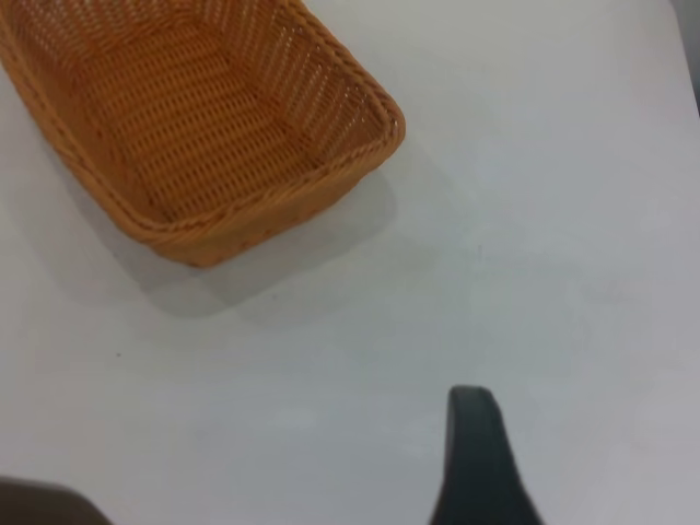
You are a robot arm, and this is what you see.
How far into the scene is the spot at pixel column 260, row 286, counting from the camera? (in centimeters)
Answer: approx. 47.7 centimeters
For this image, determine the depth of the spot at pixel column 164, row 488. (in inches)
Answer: approx. 15.9 inches
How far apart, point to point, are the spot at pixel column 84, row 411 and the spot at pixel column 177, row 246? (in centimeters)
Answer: approx. 13.2 centimeters
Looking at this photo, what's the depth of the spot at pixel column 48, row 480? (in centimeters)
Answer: approx. 40.1 centimeters
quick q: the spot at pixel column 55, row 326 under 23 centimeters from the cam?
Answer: no
